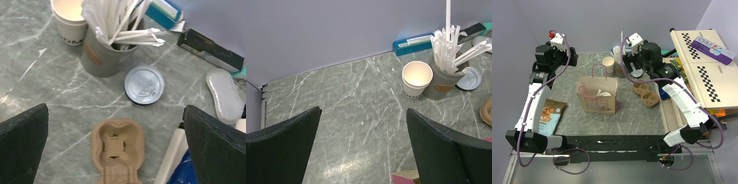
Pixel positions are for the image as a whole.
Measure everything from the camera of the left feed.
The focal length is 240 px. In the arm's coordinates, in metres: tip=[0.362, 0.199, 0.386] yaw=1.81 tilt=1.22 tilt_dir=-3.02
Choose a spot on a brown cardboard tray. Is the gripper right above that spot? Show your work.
Brown cardboard tray: at (118, 175)
Where the gripper would land: (71, 142)
Error right in the picture ≈ 0.089 m
Error up in the picture ≈ -0.063 m
Picture right, in the arm's axes = (cos(yaw), sin(yaw)) = (cos(1.81), sin(1.81)) = (-0.237, 0.972)
Picture up, in the arm's axes = (-sin(yaw), cos(yaw)) = (-0.972, -0.237)
Move = error right × picture right + error up × picture up = 0.089 × (-0.237, 0.972) + (-0.063) × (-0.972, -0.237) = (0.040, 0.101) m
New position = tip + move = (0.362, 0.199) + (0.040, 0.101) = (0.402, 0.300) m
Length of the move = √(0.040² + 0.101²) = 0.109 m
Lined up (within 0.02 m)? 0.109 ≥ 0.02, so no
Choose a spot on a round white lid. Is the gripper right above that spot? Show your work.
Round white lid: at (144, 84)
Where the gripper would land: (71, 142)
Error right in the picture ≈ 0.159 m
Error up in the picture ≈ 0.136 m
Picture right, in the arm's axes = (cos(yaw), sin(yaw)) = (cos(1.81), sin(1.81)) = (-0.237, 0.972)
Picture up, in the arm's axes = (-sin(yaw), cos(yaw)) = (-0.972, -0.237)
Move = error right × picture right + error up × picture up = 0.159 × (-0.237, 0.972) + 0.136 × (-0.972, -0.237) = (-0.170, 0.122) m
New position = tip + move = (0.362, 0.199) + (-0.170, 0.122) = (0.192, 0.321) m
Length of the move = √((-0.170)² + 0.122²) = 0.209 m
Lined up (within 0.02 m)? 0.209 ≥ 0.02, so no
